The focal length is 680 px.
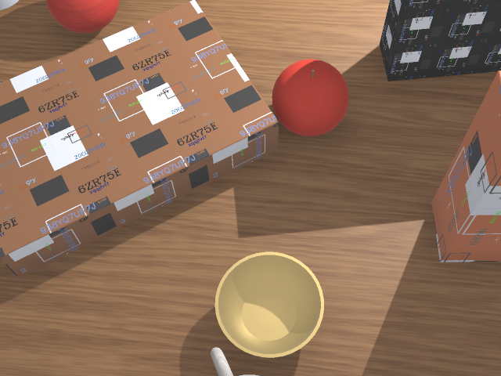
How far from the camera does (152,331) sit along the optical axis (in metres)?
0.650

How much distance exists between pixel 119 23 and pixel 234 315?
1.300 feet

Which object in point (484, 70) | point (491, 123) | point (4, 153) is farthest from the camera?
point (484, 70)

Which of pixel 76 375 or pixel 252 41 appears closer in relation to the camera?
pixel 76 375

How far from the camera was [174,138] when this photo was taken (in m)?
0.682

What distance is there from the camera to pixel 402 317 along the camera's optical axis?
0.652 m

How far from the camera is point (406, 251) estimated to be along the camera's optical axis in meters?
0.683

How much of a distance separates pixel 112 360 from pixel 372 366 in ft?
0.801

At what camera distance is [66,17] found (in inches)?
30.24

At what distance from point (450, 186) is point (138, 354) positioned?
334mm

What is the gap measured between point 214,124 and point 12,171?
20.5 centimetres

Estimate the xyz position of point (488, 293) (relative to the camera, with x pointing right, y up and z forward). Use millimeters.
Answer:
(233, -103, 662)

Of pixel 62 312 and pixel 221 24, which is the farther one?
pixel 221 24

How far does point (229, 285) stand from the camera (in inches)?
25.38

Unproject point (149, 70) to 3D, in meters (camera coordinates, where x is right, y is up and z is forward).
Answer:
(-0.108, 0.126, 0.722)

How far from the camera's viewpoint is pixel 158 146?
0.678m

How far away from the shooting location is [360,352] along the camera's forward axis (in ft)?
2.091
